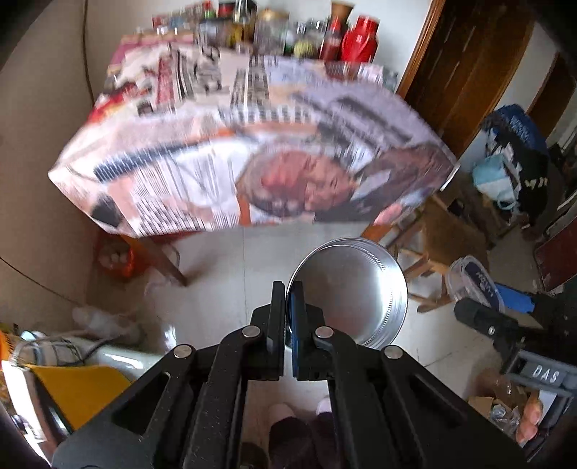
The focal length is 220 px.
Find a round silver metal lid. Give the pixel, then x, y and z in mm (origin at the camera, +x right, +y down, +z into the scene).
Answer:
(351, 294), at (40, 40, 135)

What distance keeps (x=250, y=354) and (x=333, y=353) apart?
0.101 ft

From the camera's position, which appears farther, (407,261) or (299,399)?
(407,261)

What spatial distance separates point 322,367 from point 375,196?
1.250 feet

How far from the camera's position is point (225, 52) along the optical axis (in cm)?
42.7

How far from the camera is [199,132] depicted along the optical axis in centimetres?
27.3

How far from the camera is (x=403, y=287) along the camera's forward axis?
0.12 meters

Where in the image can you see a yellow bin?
(77, 389)

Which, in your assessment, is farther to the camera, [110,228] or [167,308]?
[167,308]

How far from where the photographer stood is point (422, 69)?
1.25 metres

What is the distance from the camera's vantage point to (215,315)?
82.3 centimetres

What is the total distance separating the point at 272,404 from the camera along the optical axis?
2.205 ft

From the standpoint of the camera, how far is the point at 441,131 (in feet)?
4.56

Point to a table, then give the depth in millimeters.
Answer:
(249, 152), 276 millimeters

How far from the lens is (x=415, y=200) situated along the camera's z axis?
0.42 metres

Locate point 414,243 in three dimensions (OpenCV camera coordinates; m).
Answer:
(0.711, 0.064, 1.118)

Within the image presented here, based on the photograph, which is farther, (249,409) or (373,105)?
(249,409)

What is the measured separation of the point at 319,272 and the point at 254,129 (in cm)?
23.8

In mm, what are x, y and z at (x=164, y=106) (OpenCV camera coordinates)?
(-226, -227, 307)

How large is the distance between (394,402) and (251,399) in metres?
0.88
